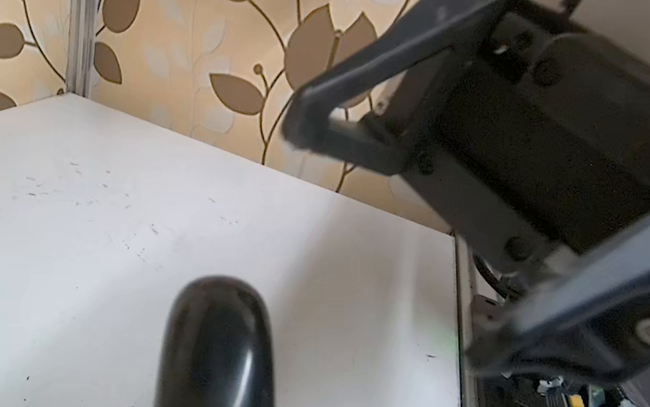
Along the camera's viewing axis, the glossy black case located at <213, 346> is 0.076 metres out.
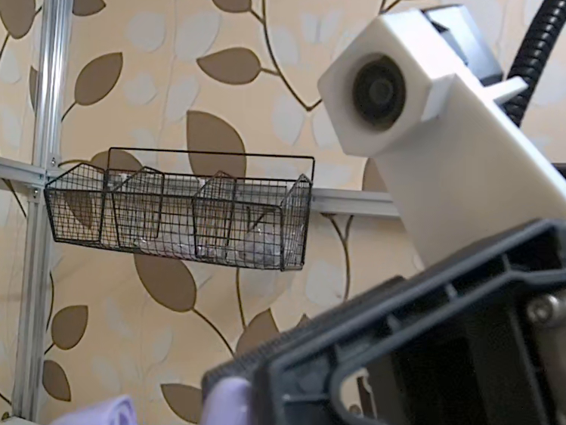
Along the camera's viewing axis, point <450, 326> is 0.127 metres out.
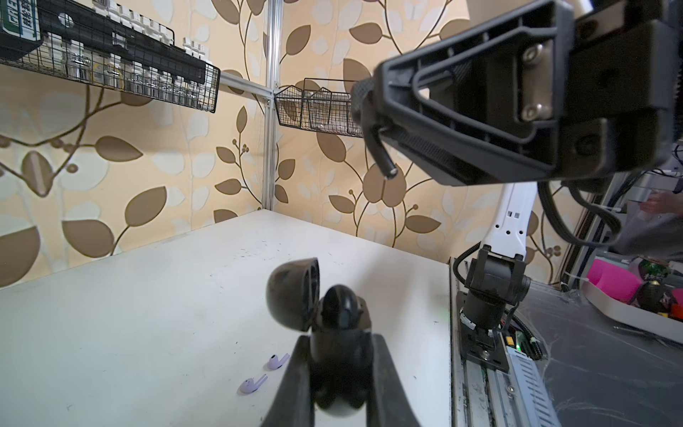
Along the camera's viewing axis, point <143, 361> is 0.315 metres out.
